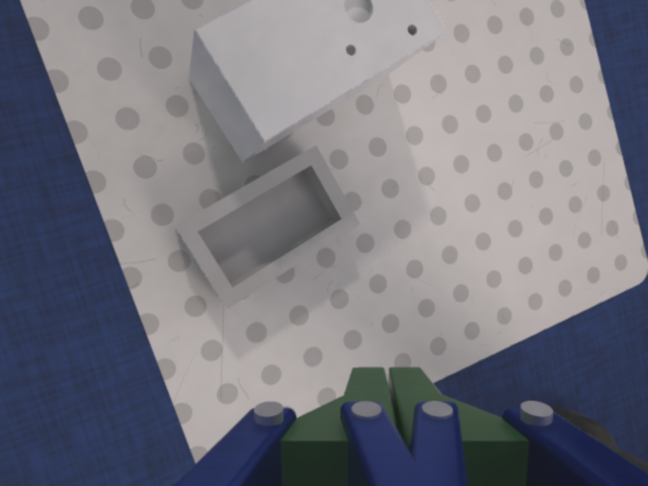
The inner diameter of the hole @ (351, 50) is 0.2 inches.
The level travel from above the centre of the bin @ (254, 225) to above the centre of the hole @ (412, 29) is 4.4 inches.
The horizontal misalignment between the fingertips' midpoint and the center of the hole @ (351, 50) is 5.1 inches.
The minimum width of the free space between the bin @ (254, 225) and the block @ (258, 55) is 0.5 inches.
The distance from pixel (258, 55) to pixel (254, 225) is 3.8 inches.
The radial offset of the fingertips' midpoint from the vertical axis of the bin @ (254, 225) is 1.7 inches.
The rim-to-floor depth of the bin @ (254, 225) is 0.7 inches.
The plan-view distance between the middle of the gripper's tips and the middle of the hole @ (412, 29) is 6.0 inches.
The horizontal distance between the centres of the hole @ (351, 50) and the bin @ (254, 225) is 3.4 inches.
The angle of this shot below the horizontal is 73°.
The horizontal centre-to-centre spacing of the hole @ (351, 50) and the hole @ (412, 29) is 1.3 inches.
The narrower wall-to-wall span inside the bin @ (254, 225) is 1.4 inches.
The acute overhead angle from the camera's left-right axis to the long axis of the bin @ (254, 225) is 31°.
